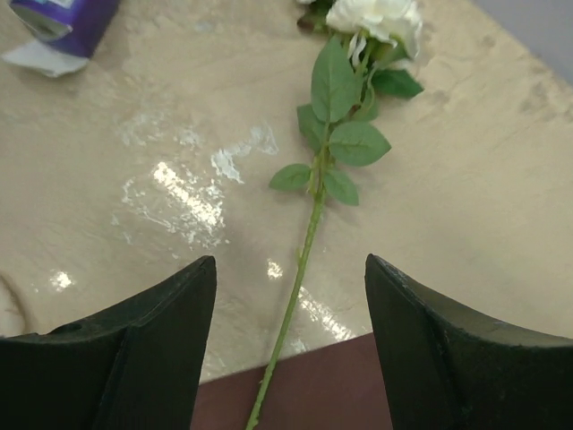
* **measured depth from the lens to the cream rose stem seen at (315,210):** 27 centimeters
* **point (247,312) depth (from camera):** 27 centimeters
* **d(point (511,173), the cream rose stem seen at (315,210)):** 19 centimeters
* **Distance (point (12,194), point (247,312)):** 20 centimeters
